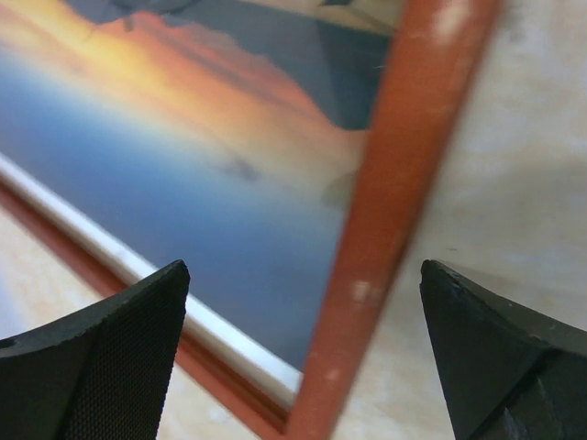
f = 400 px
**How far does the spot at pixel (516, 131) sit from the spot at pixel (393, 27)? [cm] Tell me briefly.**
I get 5.0cm.

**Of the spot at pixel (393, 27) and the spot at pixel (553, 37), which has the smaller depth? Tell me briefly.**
It's the spot at pixel (553, 37).

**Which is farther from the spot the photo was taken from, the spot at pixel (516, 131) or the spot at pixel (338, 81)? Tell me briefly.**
The spot at pixel (338, 81) sits farther back.

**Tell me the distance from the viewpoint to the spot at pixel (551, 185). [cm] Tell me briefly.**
11.5cm from the camera.

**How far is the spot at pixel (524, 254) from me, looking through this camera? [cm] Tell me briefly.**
It's about 12.7cm away.

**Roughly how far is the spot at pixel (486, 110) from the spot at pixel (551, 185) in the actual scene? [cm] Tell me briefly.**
They're about 3.0cm apart.

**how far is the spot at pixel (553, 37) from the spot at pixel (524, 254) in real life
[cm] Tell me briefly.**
I get 6.5cm.

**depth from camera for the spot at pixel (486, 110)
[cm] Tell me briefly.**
11.9cm, roughly.

